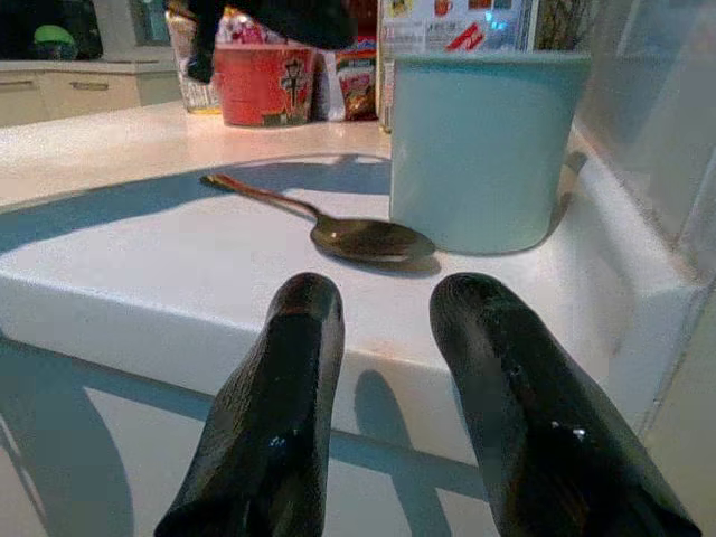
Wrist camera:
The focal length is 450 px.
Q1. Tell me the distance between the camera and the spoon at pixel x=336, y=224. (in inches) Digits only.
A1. 8.3

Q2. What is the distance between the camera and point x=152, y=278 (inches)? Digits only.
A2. 7.2

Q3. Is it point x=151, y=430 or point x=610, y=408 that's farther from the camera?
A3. point x=151, y=430

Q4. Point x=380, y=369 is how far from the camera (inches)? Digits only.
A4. 5.3

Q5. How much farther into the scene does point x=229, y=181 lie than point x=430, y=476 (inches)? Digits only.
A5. 5.9

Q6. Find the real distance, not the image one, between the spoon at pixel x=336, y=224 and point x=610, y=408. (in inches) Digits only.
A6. 6.3

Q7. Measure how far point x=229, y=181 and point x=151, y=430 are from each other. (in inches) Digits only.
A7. 6.3

